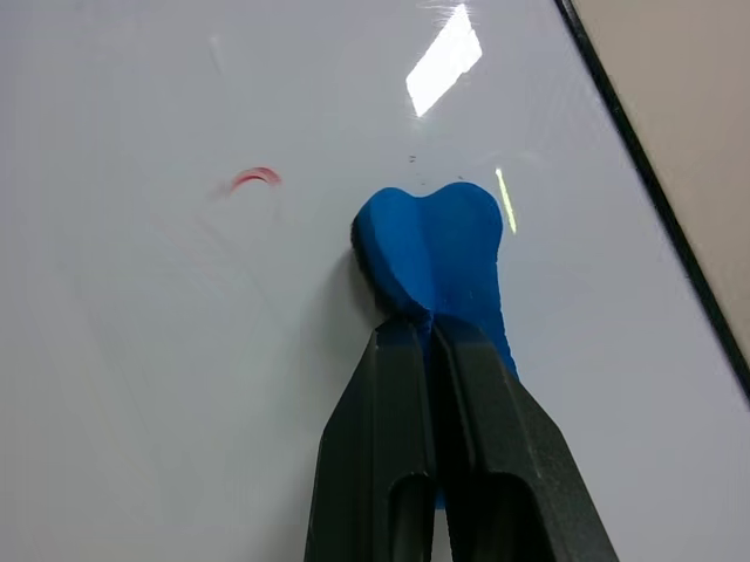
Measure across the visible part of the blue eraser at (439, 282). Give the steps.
Real size ≈ 2.8 cm
Opposite edges: (375, 288), (497, 277)
Size in the image = √((497 − 375)² + (288 − 277)²) = 122 px
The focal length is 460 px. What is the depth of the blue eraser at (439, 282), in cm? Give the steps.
Distance = focal length × real size ÷ size in the image = 460 × 2.8 ÷ 122 = 10.6 cm
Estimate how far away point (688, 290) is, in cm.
13.0
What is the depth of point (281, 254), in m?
0.117
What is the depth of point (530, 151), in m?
0.137
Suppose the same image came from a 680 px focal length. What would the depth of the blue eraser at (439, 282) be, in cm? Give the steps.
Distance = focal length × real size ÷ size in the image = 680 × 2.8 ÷ 122 = 15.6 cm
